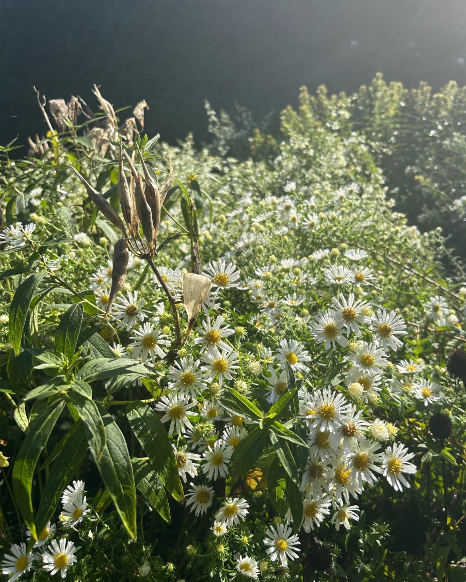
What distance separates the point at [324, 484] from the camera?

About 42.9 centimeters from the camera.

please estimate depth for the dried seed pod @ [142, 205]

Its depth is about 38.8 centimeters.

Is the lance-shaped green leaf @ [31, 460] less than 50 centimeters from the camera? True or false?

True.

